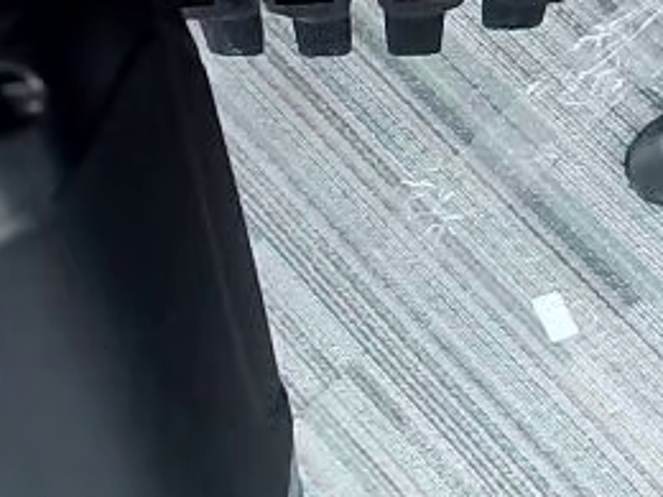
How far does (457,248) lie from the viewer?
621 millimetres

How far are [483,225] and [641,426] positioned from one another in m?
0.187

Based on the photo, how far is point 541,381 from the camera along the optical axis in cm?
61.9

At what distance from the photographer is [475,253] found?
0.617 metres

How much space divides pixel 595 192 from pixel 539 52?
0.371 ft

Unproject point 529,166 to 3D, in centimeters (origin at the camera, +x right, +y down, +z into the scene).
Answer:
(15.1, -6.4, 58.9)

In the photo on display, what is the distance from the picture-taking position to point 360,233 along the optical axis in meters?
0.648

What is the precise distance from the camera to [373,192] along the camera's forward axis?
63.6 centimetres

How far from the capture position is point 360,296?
65.9 cm

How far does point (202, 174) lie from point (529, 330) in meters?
0.579

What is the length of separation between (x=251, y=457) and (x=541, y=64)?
1.808ft

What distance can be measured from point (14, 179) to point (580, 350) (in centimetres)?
60.0

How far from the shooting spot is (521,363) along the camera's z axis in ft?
2.040

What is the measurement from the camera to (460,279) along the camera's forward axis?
0.625 m

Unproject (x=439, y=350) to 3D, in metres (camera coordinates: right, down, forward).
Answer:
(0.088, 0.081, 0.643)

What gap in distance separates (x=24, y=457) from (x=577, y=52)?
0.569 metres

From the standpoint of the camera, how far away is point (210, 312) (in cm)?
6.3

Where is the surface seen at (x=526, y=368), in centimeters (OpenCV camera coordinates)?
(15.2, 9.2, 62.1)
